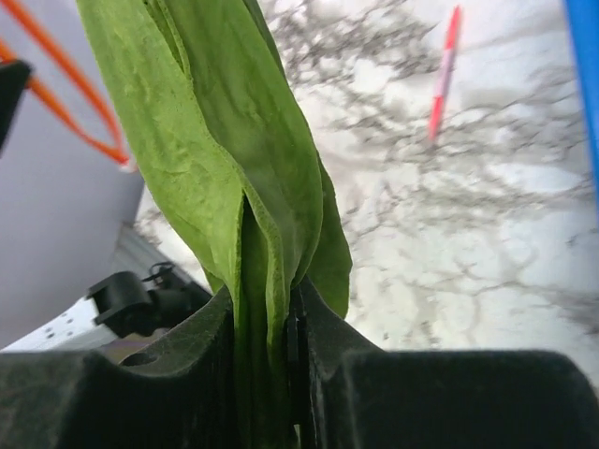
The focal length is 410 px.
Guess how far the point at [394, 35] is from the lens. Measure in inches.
18.2 inches
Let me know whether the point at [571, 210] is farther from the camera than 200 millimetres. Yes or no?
Yes
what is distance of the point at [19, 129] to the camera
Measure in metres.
0.658 metres
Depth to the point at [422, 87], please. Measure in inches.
17.1 inches
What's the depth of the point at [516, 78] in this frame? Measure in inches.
14.7 inches
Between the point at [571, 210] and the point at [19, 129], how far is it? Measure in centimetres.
77.6 centimetres
